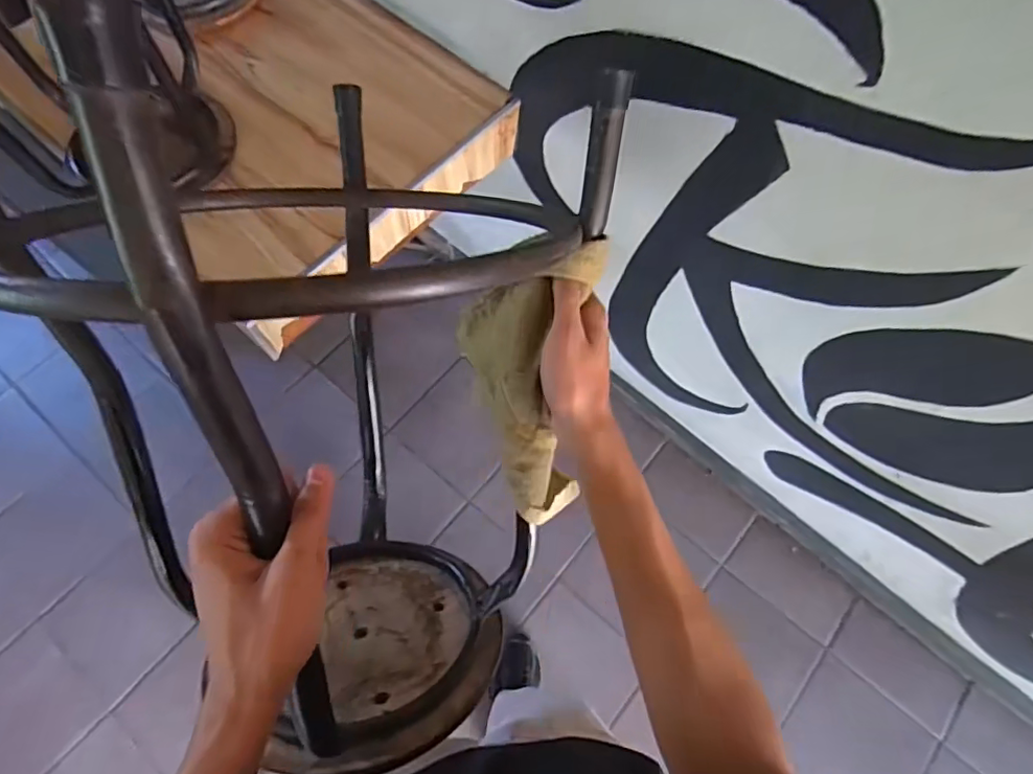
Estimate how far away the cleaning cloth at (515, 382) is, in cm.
48.3
